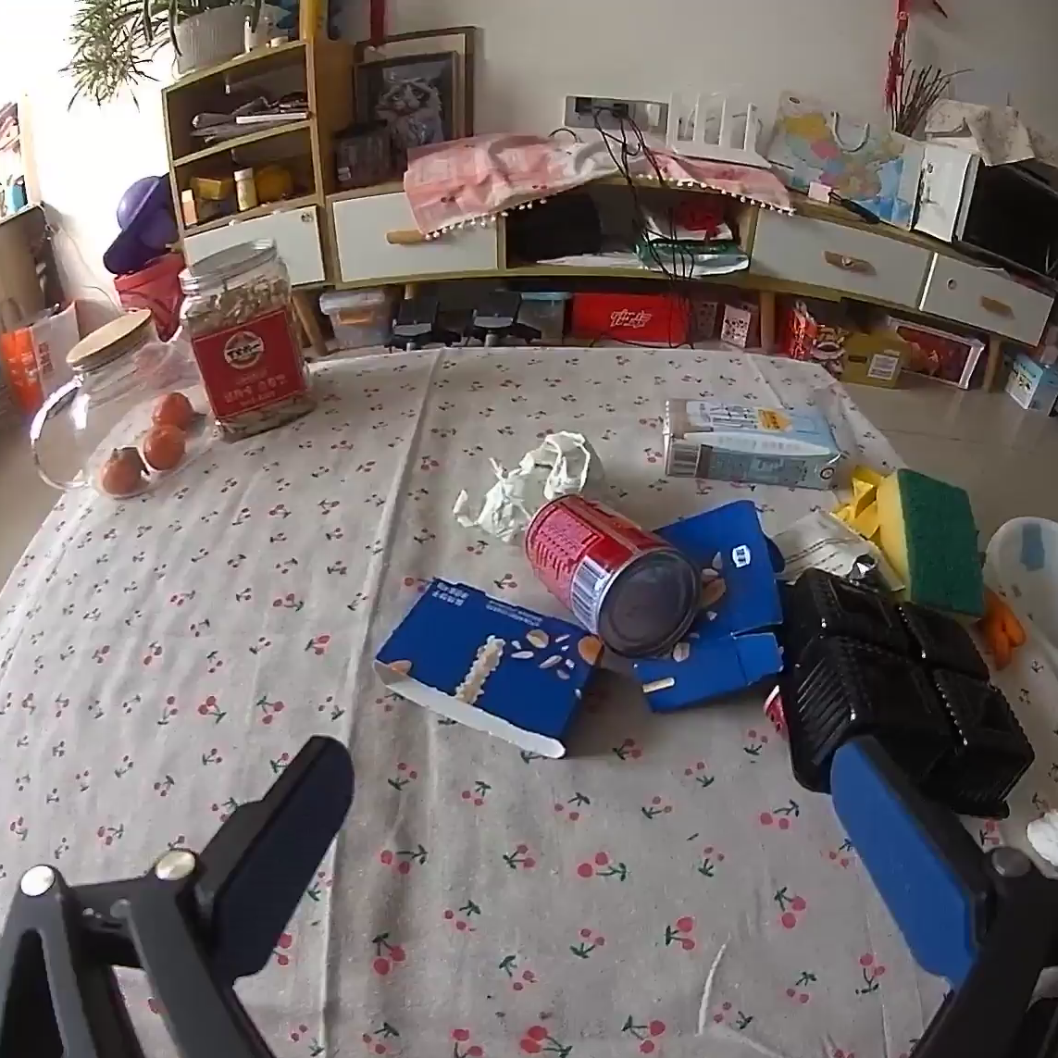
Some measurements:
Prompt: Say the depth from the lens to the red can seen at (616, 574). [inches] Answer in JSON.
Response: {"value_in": 8.7}

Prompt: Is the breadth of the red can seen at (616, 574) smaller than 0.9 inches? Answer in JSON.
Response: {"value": false}

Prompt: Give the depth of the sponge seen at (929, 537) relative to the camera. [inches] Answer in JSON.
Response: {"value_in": 11.0}

